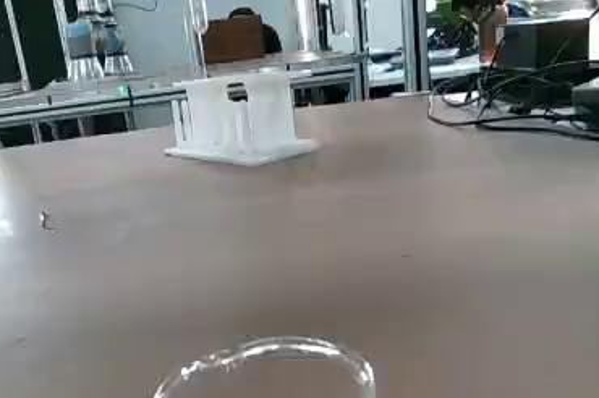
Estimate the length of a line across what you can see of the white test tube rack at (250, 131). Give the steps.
Actual size ≈ 10.4 cm
Opposite edges: (233, 77), (244, 163)
Size in the image = sqrt((244 - 233)^2 + (163 - 77)^2) = 87 px
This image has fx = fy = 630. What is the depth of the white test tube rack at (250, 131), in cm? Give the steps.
Depth = focal length * actual size / size in the image = 630 * 10.4 / 87 = 75.3 cm
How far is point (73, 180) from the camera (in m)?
0.816
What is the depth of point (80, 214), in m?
0.621
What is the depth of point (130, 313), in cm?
35.2
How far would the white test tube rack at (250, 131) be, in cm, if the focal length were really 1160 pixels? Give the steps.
Depth = focal length * actual size / size in the image = 1160 * 10.4 / 87 = 138.7 cm
